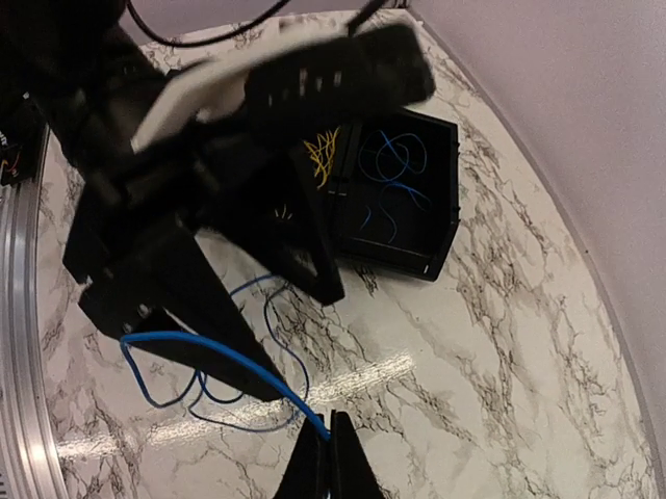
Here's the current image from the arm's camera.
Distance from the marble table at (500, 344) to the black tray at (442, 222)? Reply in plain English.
I get 15.6 cm.
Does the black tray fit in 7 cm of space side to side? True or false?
False
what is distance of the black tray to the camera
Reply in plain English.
That's 34.9 cm.
